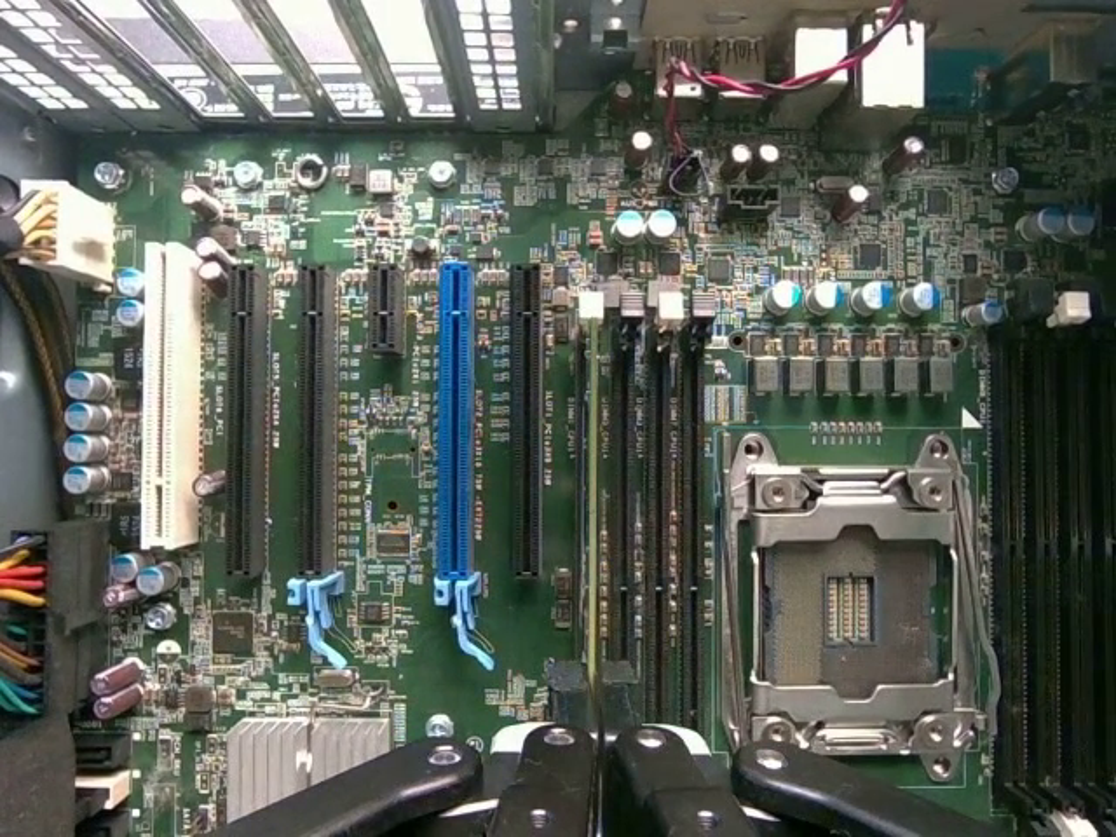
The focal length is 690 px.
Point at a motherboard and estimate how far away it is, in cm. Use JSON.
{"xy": [506, 431], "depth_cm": 20.6}
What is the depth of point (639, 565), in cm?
20.2
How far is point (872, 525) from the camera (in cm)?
19.7
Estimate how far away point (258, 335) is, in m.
0.201
